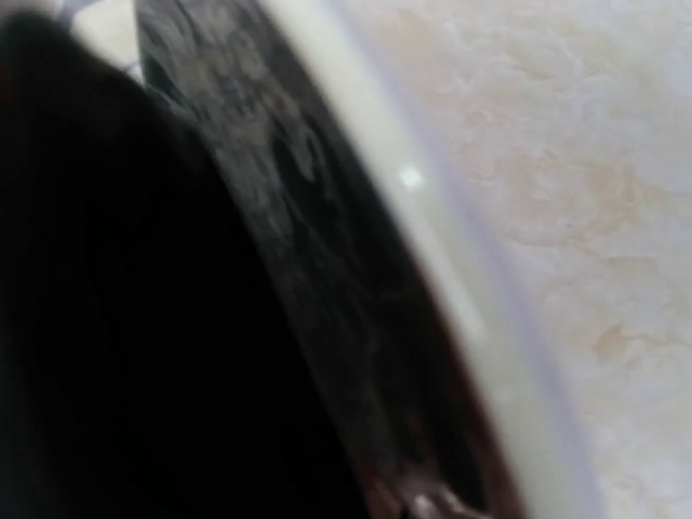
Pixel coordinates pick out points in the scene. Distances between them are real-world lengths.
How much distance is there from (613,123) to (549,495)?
0.190 metres

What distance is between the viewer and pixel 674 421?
241 millimetres

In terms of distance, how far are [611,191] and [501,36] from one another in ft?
0.331

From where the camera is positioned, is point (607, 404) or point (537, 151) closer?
point (607, 404)

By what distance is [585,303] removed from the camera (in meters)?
0.251

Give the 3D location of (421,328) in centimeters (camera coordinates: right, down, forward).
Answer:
(2.6, 2.2, 17.4)

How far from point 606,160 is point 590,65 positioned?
0.182 feet

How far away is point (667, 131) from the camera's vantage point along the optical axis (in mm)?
268

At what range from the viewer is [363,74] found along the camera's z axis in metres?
0.272

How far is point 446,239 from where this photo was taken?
25.6cm

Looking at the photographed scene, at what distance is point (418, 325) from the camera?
174 mm

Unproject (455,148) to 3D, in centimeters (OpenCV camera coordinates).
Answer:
(5.6, -5.5, 26.5)

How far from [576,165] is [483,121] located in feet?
0.172

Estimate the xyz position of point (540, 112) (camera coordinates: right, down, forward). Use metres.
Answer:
(0.102, -0.075, 0.269)

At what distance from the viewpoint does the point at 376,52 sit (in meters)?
0.275

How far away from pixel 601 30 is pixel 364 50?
0.136m

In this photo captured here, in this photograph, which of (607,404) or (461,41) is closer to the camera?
(607,404)

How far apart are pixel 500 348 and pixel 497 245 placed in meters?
0.048

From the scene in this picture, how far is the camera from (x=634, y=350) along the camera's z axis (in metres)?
0.247

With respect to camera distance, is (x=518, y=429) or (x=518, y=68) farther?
(x=518, y=68)

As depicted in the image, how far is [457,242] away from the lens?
0.256 metres
